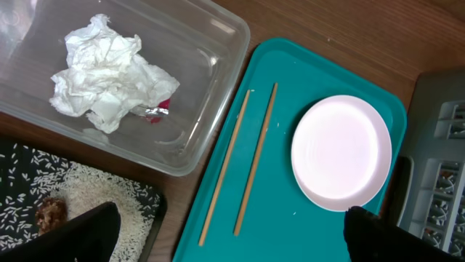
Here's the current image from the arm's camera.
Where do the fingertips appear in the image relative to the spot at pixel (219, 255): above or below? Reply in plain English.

In the image, the fingertips are above the spot at pixel (219, 255).

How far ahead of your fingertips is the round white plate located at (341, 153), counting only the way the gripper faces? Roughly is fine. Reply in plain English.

Only counting the approach direction, the round white plate located at (341, 153) is forward of the fingertip plane by 0.27 m.

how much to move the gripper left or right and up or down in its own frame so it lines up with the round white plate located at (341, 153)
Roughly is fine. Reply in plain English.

The in-plane displacement from the gripper axis to the round white plate located at (341, 153) amounts to 0.18 m right and 0.13 m down.

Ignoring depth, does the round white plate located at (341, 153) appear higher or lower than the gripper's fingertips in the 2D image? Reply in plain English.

In the 2D image, the round white plate located at (341, 153) appears higher than the gripper's fingertips.

